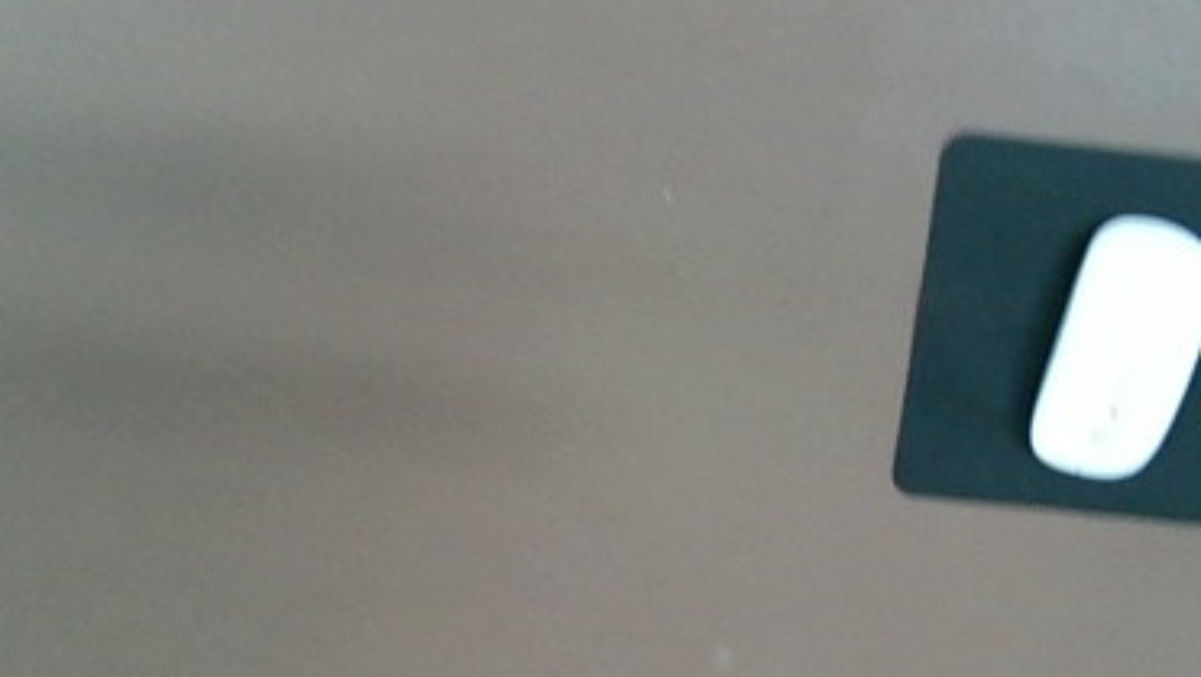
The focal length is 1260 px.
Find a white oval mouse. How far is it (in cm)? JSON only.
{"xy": [1134, 322], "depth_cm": 52.7}
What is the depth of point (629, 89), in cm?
52.3
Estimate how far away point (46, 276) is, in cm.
54.8
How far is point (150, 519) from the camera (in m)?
0.577
